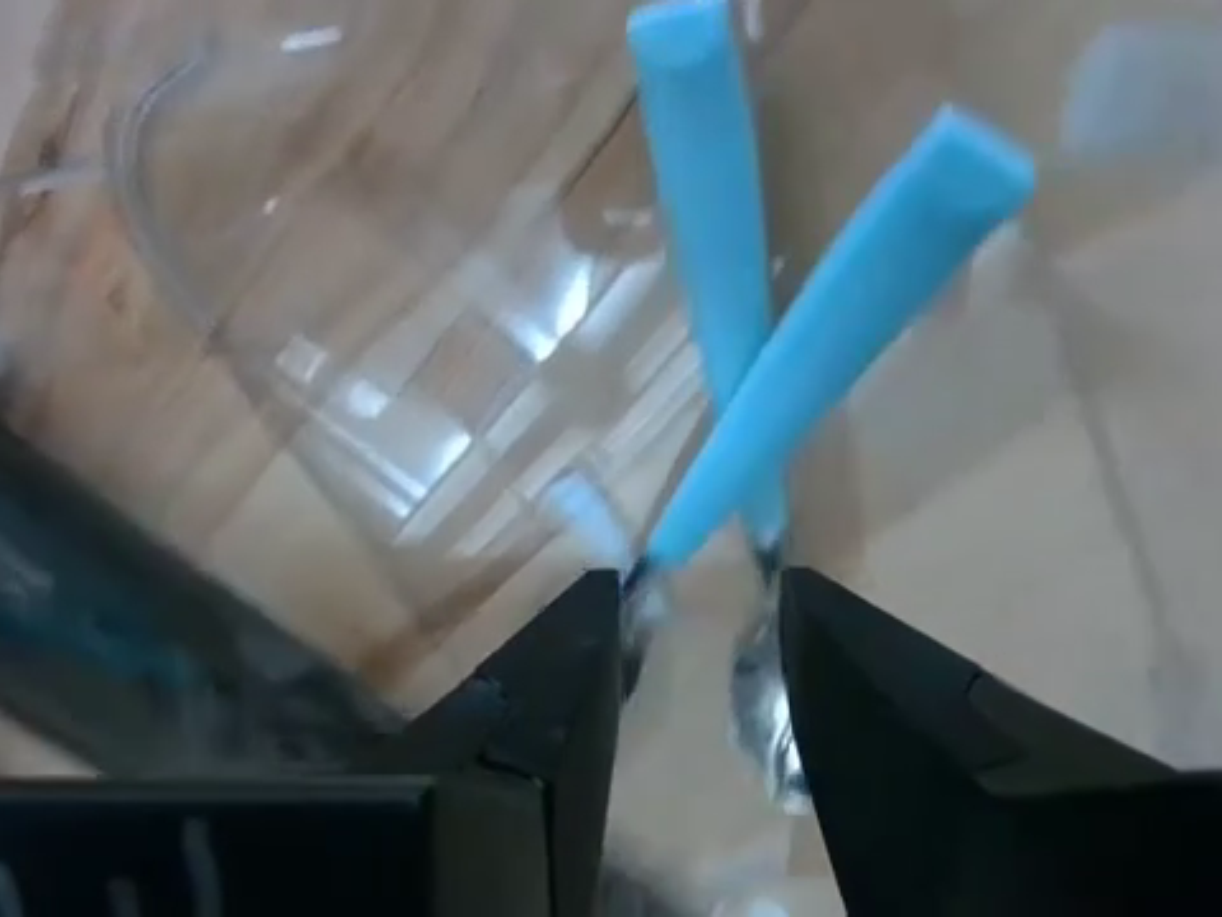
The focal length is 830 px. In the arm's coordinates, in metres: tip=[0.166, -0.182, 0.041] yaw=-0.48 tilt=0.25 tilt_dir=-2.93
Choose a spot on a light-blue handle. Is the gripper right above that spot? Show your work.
Light-blue handle: at (958, 187)
Going straight down, the gripper lands at: (739, 437)
Gap right in the image ≈ 0.031 m
Gap up in the image ≈ 0.046 m
Image right, in the arm's axes = (cos(yaw), sin(yaw)) = (cos(-0.48), sin(-0.48)) = (0.887, -0.462)
Image up, in the arm's axes = (-sin(yaw), cos(yaw)) = (0.462, 0.887)
Move = gap right · image right + gap up · image up = 0.031 · (0.887, -0.462) + 0.046 · (0.462, 0.887) = (0.049, 0.026) m
Target = tip + move = (0.166, -0.182) + (0.049, 0.026) = (0.215, -0.156) m
Length of the move = √(0.049² + 0.026²) = 0.055 m
Lined up (within 0.02 m)? 0.055 ≥ 0.02, so no
